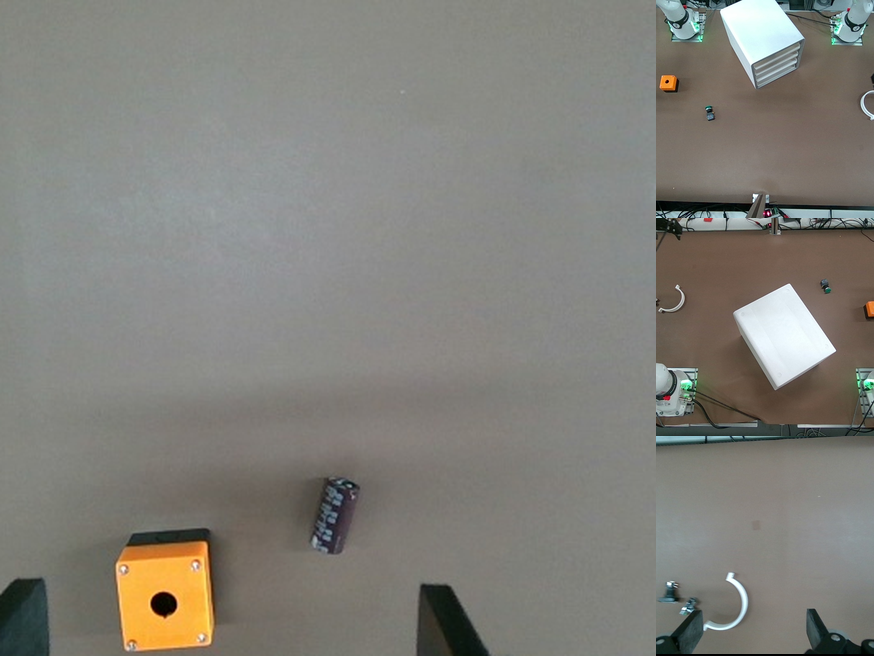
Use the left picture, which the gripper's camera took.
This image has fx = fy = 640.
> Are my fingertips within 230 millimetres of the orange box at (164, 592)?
no
